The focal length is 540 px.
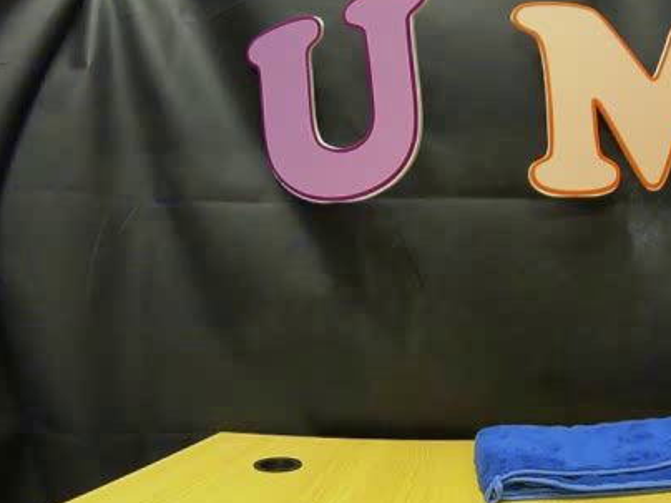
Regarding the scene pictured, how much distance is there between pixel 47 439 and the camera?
53.8cm

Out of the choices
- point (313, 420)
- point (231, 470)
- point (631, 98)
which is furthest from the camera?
point (313, 420)

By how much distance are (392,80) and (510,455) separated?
477 mm

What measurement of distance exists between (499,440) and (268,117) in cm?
54.6

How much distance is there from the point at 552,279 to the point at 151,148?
56.1 centimetres

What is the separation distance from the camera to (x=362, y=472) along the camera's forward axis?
1.646 feet

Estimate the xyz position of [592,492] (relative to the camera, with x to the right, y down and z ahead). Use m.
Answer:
(0.218, 0.232, 0.373)

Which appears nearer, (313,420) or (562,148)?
(562,148)

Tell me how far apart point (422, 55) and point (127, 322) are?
1.789 feet

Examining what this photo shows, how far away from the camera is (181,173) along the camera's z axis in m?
0.704

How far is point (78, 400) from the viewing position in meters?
0.574

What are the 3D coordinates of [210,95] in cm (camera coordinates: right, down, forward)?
(-18.3, -25.6, 72.2)

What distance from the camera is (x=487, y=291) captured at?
2.026 feet

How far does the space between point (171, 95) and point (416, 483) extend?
650mm

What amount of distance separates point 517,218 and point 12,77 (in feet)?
2.251

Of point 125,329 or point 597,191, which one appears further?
point 125,329

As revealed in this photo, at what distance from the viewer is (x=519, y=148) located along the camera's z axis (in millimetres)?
610

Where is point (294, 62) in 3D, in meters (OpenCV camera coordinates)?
(-0.061, -0.290, 0.675)

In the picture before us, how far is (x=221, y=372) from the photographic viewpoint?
27.01 inches

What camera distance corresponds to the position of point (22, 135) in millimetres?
581

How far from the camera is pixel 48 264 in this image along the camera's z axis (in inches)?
22.85

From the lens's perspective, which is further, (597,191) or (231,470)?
(597,191)

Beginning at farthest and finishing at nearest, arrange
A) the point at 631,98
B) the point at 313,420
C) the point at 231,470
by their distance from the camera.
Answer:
1. the point at 313,420
2. the point at 631,98
3. the point at 231,470
